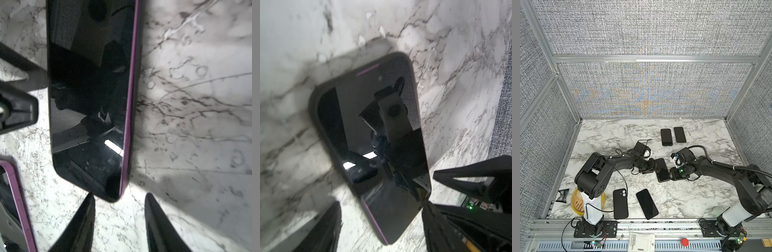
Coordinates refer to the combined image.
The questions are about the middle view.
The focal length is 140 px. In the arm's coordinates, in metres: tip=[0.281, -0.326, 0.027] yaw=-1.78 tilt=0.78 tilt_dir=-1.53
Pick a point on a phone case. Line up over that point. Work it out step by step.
Phone case: pixel (314, 109)
Spot straight below the gripper: (365, 198)
Offset right in the picture ~ -0.028 m
Offset up in the picture ~ 0.064 m
Picture right, in the arm's axes = (cos(yaw), sin(yaw)) = (cos(-1.78), sin(-1.78)) = (-0.208, -0.978)
Picture up, in the arm's axes = (-sin(yaw), cos(yaw)) = (0.978, -0.208)
Move = offset right * picture right + offset up * picture up = -0.028 * (-0.208, -0.978) + 0.064 * (0.978, -0.208) = (0.068, 0.014) m
New position = tip + move = (0.281, -0.326) + (0.068, 0.014) = (0.349, -0.312) m
Distance to move = sqrt(0.068**2 + 0.014**2) = 0.069 m
Lined up before moving (within 0.02 m)? 0.069 >= 0.02, so no
